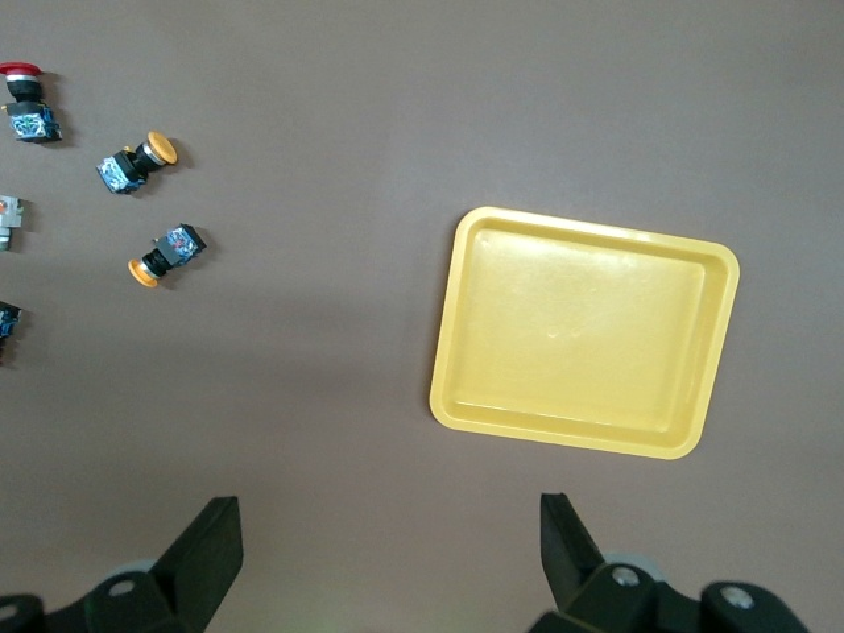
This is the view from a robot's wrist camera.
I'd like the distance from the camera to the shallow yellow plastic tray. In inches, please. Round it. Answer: roughly 24 inches
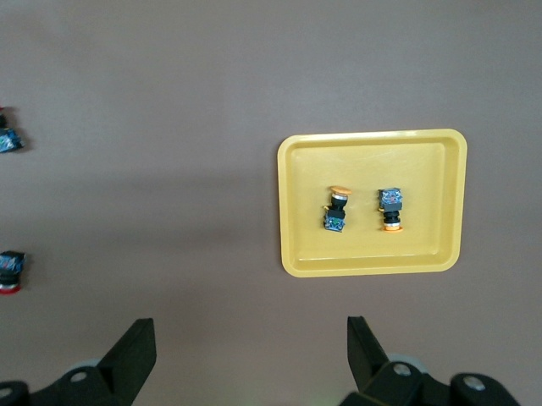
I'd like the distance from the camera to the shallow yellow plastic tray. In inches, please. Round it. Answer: roughly 24 inches
